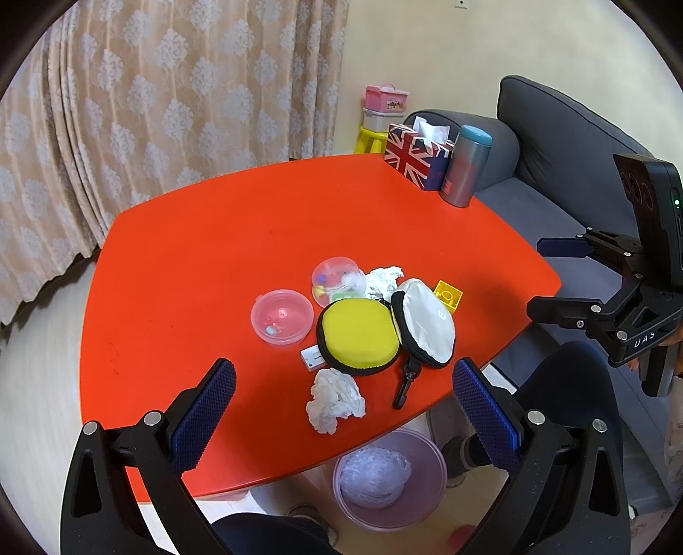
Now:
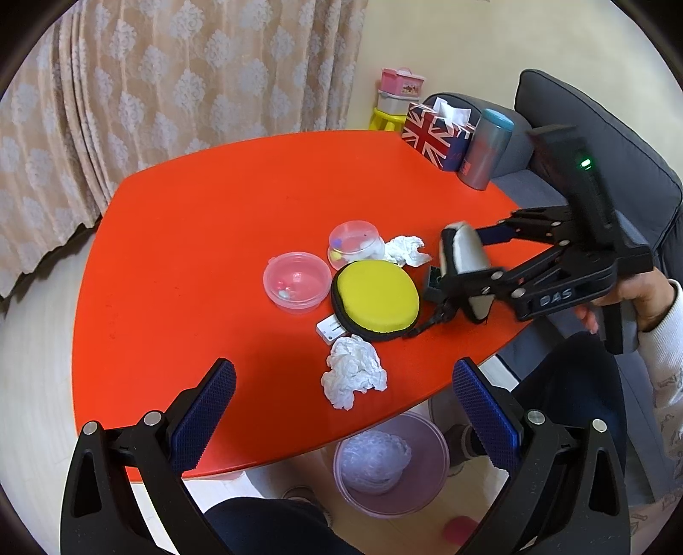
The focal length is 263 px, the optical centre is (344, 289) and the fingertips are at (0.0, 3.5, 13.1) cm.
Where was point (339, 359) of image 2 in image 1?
[321, 389]
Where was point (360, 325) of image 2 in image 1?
[340, 361]
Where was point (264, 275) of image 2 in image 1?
[252, 313]
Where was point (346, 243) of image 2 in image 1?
[328, 279]
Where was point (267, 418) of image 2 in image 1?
[258, 443]
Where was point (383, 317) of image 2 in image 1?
[361, 354]
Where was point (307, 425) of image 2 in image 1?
[295, 449]
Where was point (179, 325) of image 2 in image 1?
[175, 361]
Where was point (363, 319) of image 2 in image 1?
[342, 355]
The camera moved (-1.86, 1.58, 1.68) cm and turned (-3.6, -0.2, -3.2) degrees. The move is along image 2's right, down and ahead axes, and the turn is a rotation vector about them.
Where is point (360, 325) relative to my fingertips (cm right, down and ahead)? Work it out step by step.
In image 1: (340, 361)
Lens distortion: small
Corrected for the turn = (340, 361) rotated by (3.6, 0.2, 3.2) degrees = (337, 343)
Shift in x = 337 - 360 = -23 px
Pixels from centre = 337 - 344 = -7 px
Depth = (focal length * move right - pixels from centre * move ahead) / shift = (263 * (-1.86) - (-7) * 1.68) / (-23) = (-489.18 - (-11.76)) / (-23) = -477.42 / (-23) = 20.8 cm
Right of the camera = (x - centre x) * depth / focal length = (360 - 344) * 20.8 / 263 = 1.3 cm
Down from the camera = (y - centre y) * depth / focal length = (325 - 289) * 20.8 / 263 = 2.8 cm
From the fingertips = (right, down, depth) - fingertips = (1.3, 2.8, 20.8) - (0.0, 3.5, 13.1) = (1.3, -0.7, 7.7) cm
Between the fingers? no
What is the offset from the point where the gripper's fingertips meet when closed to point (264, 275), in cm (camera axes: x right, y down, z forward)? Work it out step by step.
In image 1: (252, 313)
Lens distortion: too large to triangulate
Depth: about 22.5 cm
Right of the camera: about -7.1 cm
Down from the camera: about -1.3 cm
From the fingertips = (right, down, depth) - fingertips = (-7.1, -1.3, 22.5) - (0.0, 3.5, 13.1) = (-7.1, -4.8, 9.4) cm
Between the fingers? no
